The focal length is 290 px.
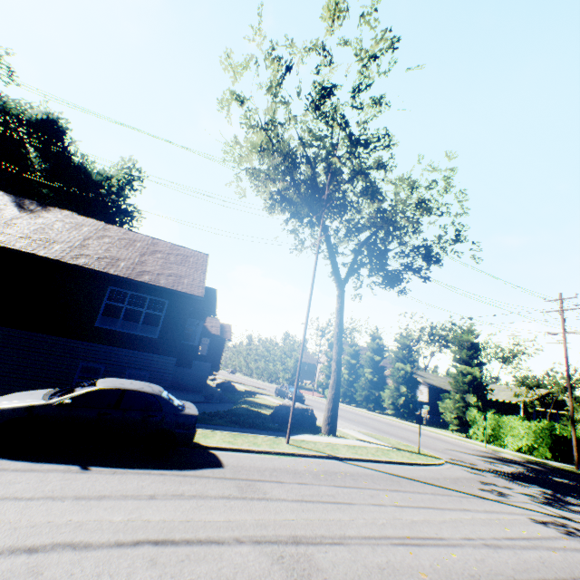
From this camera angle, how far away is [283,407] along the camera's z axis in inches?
691

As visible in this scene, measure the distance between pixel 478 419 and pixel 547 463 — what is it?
6387mm

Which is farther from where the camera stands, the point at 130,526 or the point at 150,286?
the point at 150,286

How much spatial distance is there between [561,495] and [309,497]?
11663 millimetres

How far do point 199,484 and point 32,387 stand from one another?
1126 centimetres

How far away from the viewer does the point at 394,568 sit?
4613 mm

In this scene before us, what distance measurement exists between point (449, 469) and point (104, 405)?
44.0 feet

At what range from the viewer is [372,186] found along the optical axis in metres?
14.9

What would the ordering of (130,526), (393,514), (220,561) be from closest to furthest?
1. (220,561)
2. (130,526)
3. (393,514)

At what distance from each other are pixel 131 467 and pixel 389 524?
5.86 metres

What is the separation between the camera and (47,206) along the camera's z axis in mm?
18516

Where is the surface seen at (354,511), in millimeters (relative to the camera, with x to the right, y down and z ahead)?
(1448, 4951, 6480)

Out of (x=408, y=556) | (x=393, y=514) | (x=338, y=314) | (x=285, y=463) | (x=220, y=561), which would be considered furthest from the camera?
(x=338, y=314)

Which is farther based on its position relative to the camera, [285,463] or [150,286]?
[150,286]

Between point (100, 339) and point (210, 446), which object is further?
point (100, 339)

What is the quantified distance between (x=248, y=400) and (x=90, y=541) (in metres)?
23.0

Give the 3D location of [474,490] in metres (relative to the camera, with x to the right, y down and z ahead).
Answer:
(6.31, 6.87, 9.92)

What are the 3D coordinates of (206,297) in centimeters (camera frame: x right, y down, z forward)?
(-584, 54, 2019)

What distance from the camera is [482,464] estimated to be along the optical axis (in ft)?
49.2

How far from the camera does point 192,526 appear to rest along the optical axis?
15.6ft

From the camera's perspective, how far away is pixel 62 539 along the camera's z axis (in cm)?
391

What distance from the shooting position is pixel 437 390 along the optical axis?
1465 inches

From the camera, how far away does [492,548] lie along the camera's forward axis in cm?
590
